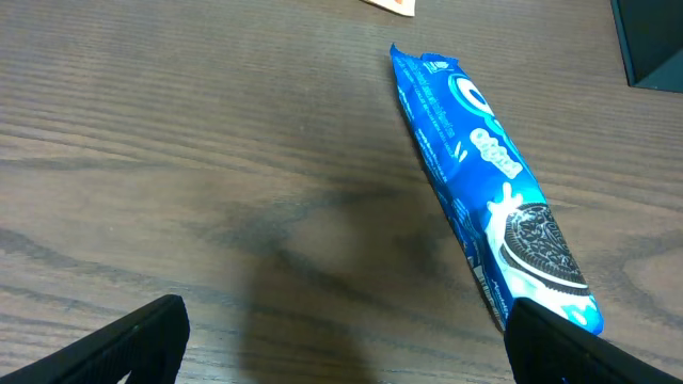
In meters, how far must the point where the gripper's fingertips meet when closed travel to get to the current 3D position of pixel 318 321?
0.093

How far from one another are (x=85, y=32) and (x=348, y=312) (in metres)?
0.264

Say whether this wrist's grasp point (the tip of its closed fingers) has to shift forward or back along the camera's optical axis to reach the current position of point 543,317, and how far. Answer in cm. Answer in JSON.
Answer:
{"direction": "back", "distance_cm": 1.7}

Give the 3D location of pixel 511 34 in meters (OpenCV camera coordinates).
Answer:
(0.126, -0.119, 0.258)

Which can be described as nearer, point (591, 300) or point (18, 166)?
point (591, 300)

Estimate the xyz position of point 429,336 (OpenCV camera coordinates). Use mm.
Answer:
(45, 75, 180)

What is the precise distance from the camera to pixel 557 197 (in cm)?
21.1

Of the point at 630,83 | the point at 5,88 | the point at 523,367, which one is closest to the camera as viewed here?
the point at 523,367

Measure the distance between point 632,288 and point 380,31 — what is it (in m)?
0.228

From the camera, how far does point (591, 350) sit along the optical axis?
6.4 centimetres

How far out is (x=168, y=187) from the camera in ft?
0.670

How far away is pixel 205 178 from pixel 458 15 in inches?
8.65

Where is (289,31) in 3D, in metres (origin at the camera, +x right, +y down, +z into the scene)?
(-0.040, -0.117, 0.251)

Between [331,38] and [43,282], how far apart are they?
22.9 centimetres

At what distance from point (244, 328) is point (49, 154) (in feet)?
0.530

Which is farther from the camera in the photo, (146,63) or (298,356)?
(146,63)

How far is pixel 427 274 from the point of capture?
0.192 meters

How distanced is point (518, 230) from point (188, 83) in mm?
218

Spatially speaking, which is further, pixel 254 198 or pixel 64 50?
pixel 64 50

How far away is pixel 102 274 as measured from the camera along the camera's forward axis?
18.5cm

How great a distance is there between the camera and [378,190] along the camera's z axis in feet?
0.684

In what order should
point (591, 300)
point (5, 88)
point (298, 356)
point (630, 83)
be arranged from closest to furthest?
point (591, 300) < point (298, 356) < point (5, 88) < point (630, 83)

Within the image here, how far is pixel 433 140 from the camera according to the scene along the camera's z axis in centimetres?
18.9

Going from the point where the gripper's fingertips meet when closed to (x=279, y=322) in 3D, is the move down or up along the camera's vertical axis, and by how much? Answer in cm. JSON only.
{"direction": "down", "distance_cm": 3.4}

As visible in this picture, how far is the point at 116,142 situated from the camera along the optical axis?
0.701 feet

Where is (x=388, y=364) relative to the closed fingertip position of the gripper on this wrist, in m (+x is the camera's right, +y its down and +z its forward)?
(0.024, 0.053, 0.079)

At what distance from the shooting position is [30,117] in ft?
0.713
